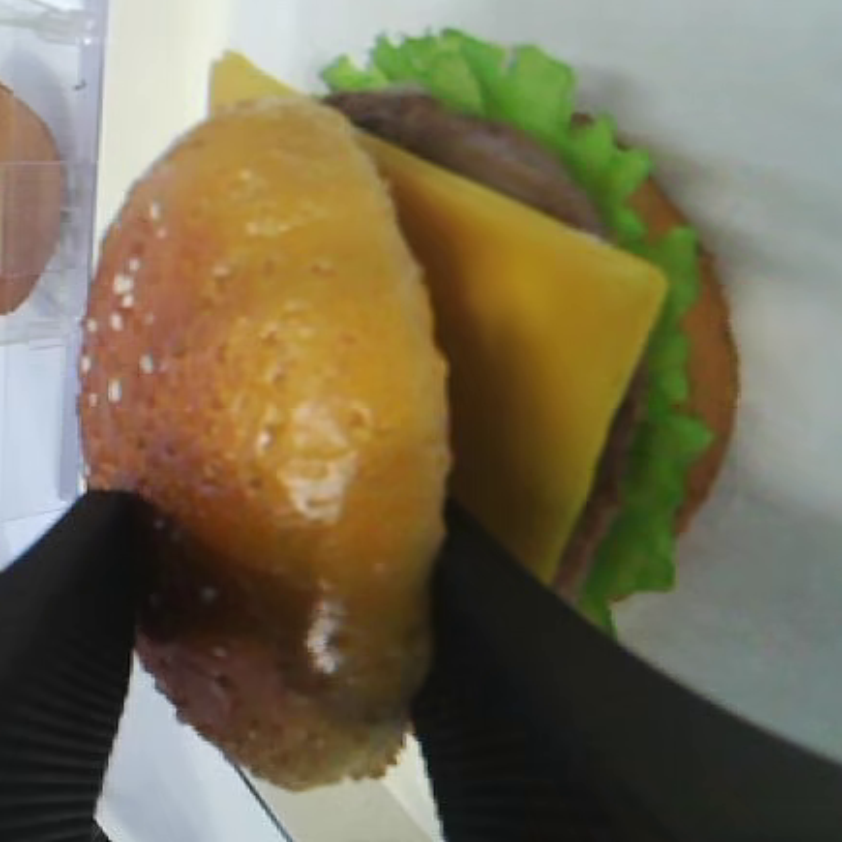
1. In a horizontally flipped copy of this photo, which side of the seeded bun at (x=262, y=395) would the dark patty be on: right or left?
left
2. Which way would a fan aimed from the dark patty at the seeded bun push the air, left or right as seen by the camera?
left
